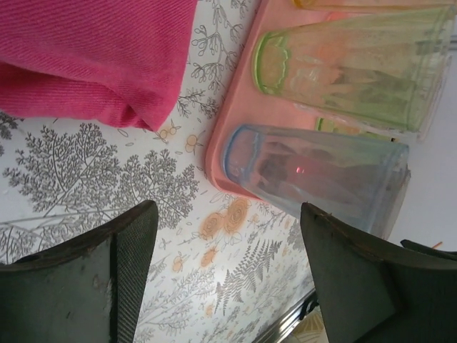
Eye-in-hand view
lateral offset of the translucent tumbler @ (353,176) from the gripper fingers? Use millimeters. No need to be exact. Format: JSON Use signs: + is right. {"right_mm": 83}
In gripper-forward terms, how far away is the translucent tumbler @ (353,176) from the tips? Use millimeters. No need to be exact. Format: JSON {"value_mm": 36}
